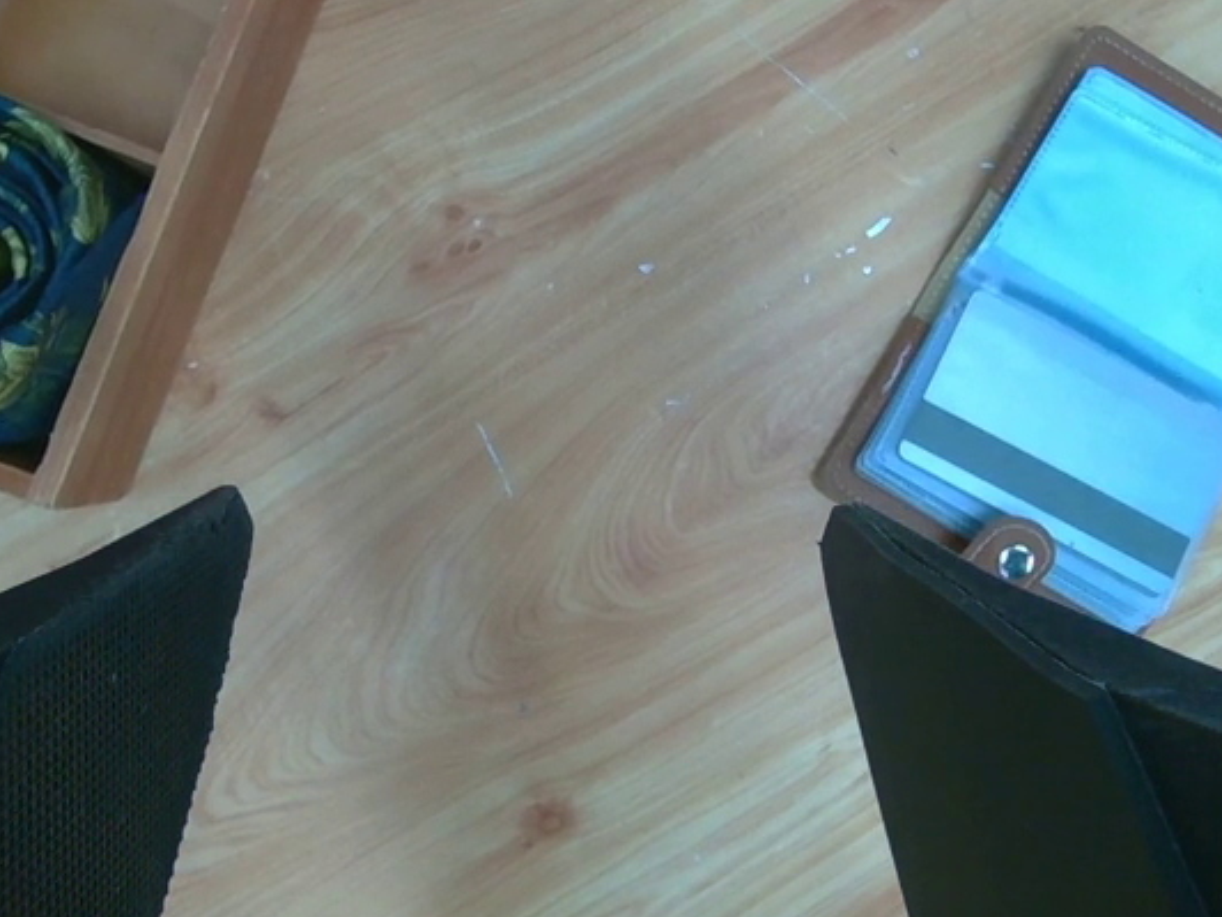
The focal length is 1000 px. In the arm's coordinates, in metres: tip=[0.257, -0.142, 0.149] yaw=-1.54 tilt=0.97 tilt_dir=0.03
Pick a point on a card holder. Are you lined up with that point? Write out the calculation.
Card holder: at (1122, 313)
Spot straight below the gripper: (537, 495)
Offset right in the picture: about 0.165 m
Offset up in the picture: about 0.054 m
Picture right, in the arm's axes = (cos(yaw), sin(yaw)) = (cos(-1.54), sin(-1.54)) = (0.031, -1.000)
Picture up, in the arm's axes = (-sin(yaw), cos(yaw)) = (1.000, 0.031)
Move = offset right * picture right + offset up * picture up = 0.165 * (0.031, -1.000) + 0.054 * (1.000, 0.031) = (0.059, -0.163) m
Target = tip + move = (0.257, -0.142) + (0.059, -0.163) = (0.316, -0.305) m
Length of the move = sqrt(0.059^2 + (-0.163)^2) = 0.173 m
Lined up (within 0.02 m)? 0.173 >= 0.02, so no
